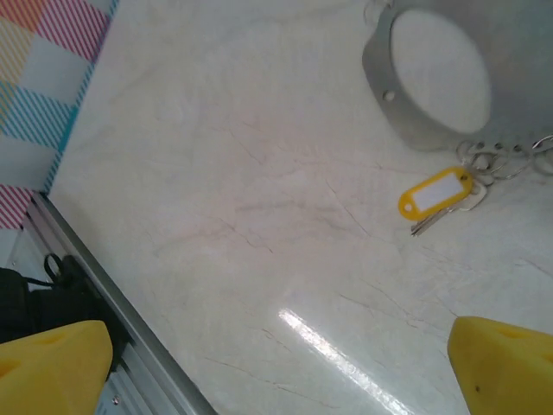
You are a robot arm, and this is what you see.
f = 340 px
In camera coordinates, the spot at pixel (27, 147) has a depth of 597 millimetres.
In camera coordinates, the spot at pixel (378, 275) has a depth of 240 millimetres.
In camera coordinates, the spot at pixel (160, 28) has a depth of 461 millimetres.
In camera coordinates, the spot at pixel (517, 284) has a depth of 193 millimetres.
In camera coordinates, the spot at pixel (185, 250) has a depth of 361 millimetres.
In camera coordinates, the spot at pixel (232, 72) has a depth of 363 millimetres.
